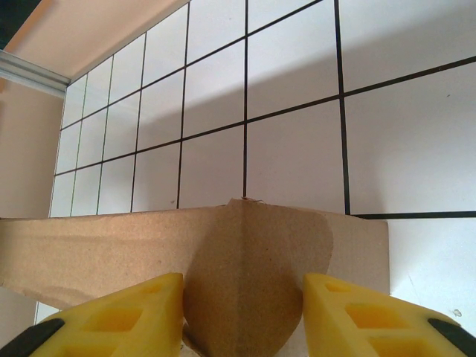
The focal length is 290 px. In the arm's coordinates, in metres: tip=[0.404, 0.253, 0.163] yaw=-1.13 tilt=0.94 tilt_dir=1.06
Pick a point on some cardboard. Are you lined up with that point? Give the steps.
Cardboard: at (243, 253)
Where the gripper would land if it went straight down: (244, 290)
Offset right in the image: about 0.012 m
Offset up in the image: about 0.011 m
Image right, in the arm's axes = (cos(yaw), sin(yaw)) = (cos(-1.13), sin(-1.13)) = (0.427, -0.904)
Image up, in the arm's axes = (-sin(yaw), cos(yaw)) = (0.904, 0.427)
Move = offset right * image right + offset up * image up = 0.012 * (0.427, -0.904) + 0.011 * (0.904, 0.427) = (0.015, -0.006) m
New position = tip + move = (0.404, 0.253) + (0.015, -0.006) = (0.419, 0.247) m
Distance to move = sqrt(0.015^2 + (-0.006)^2) = 0.016 m
Lined up (within 0.02 m)? 0.016 < 0.02, so yes
